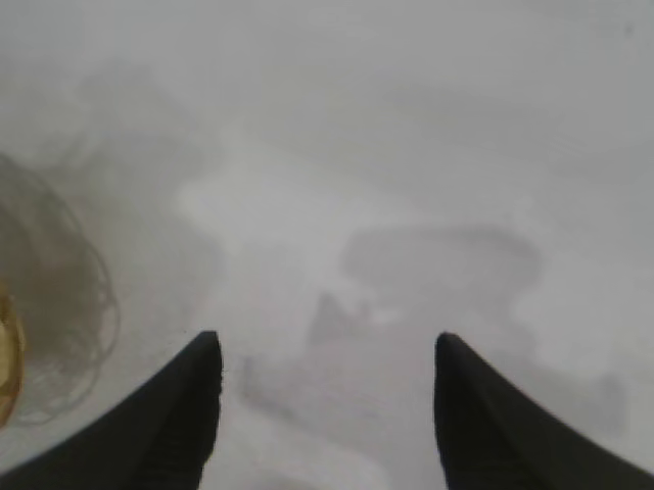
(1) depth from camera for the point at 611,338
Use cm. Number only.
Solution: 21.4
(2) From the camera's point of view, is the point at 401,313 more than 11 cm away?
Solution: yep
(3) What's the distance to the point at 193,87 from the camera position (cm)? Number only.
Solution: 27.2
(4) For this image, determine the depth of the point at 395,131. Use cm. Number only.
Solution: 24.6
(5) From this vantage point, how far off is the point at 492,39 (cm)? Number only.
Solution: 24.4
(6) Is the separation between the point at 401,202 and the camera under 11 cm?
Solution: nope
